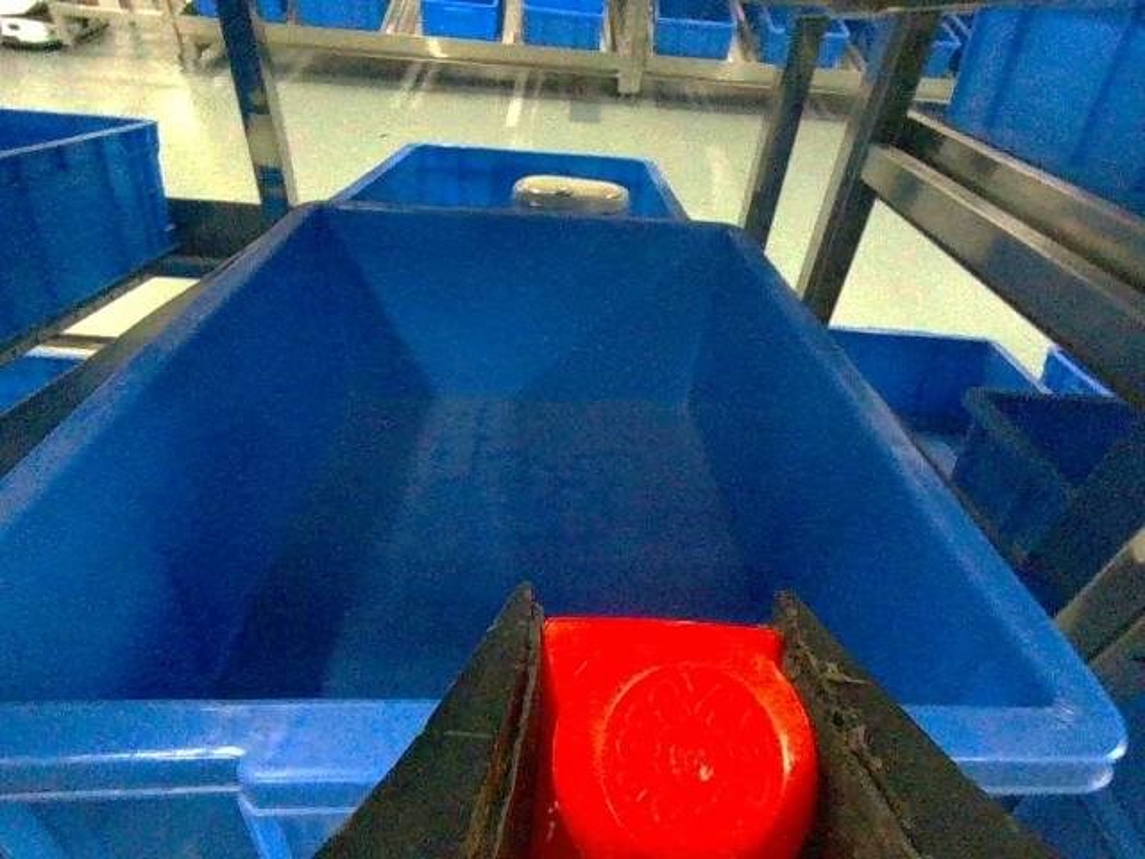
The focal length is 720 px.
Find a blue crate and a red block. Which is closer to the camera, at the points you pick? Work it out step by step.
Blue crate: pixel (394, 725), depth ≈ 17.8 cm
Red block: pixel (678, 738), depth ≈ 7.2 cm
Comparison: 7.2 < 17.8
Answer: red block
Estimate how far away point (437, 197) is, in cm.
96.3
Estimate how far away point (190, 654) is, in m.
0.353
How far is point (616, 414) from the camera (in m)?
0.651
